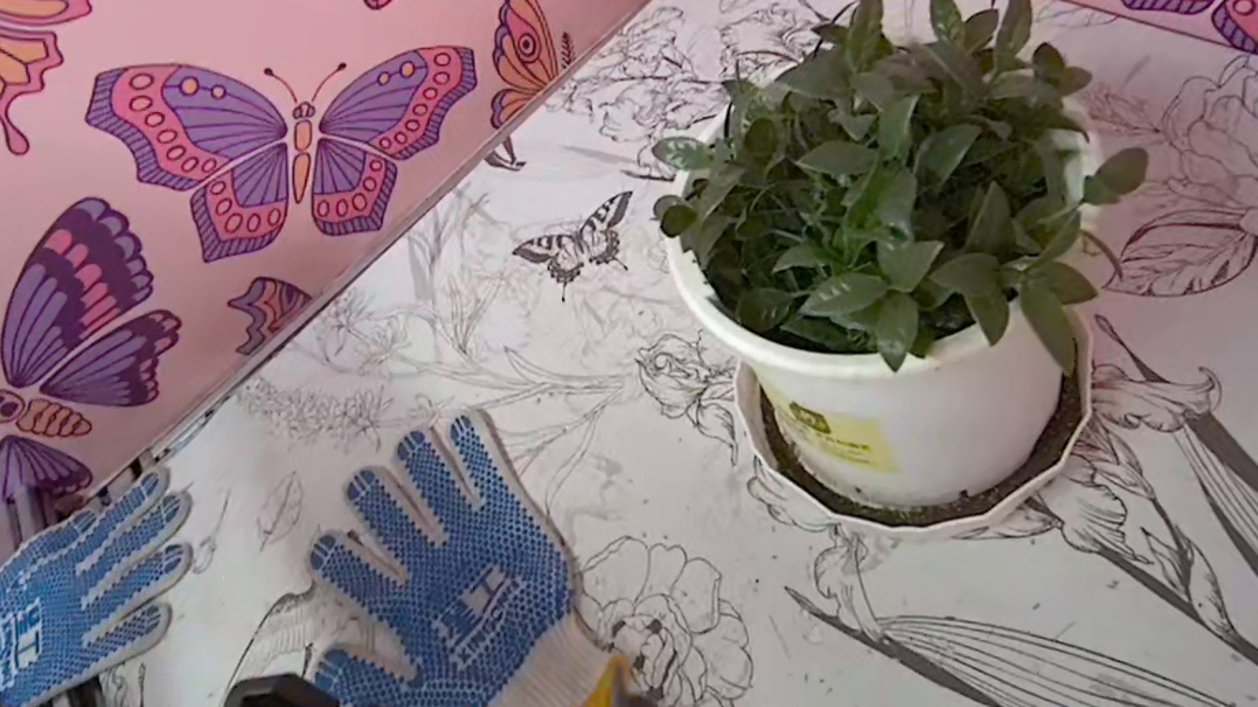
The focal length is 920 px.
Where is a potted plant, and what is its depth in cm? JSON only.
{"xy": [885, 196], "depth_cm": 30.8}
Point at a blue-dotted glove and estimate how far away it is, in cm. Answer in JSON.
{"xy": [64, 617], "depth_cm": 60.6}
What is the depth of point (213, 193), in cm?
70.0
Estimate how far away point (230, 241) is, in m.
0.722
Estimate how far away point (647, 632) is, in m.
0.447
